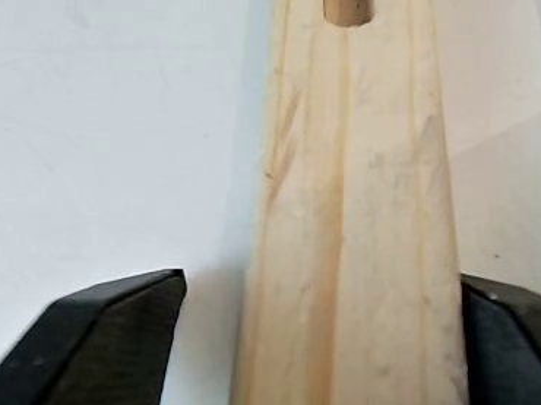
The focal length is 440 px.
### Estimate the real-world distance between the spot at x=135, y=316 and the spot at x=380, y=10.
8.8 cm

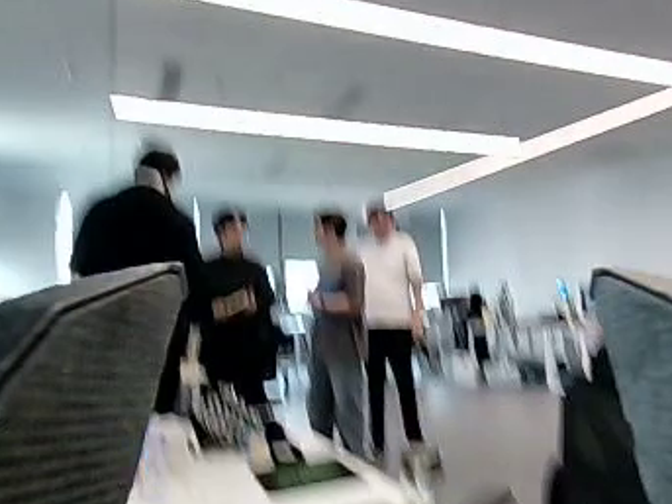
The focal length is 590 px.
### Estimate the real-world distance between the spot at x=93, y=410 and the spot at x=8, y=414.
1.4 cm

